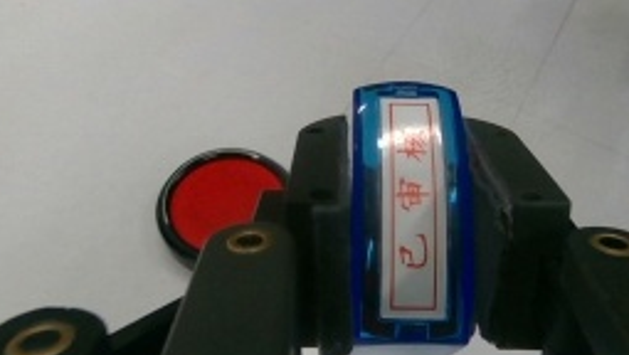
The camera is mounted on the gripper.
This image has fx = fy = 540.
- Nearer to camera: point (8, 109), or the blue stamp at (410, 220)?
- The blue stamp at (410, 220)
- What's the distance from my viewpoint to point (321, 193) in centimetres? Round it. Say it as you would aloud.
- Nine centimetres
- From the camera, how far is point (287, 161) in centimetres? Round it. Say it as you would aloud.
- Thirty centimetres
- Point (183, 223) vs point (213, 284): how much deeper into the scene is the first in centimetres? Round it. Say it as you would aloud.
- Nineteen centimetres
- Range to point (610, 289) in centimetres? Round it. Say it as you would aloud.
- Seven centimetres
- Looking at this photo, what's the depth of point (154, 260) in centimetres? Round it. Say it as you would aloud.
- Twenty-six centimetres
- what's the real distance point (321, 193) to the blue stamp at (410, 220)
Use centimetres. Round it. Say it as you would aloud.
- Two centimetres
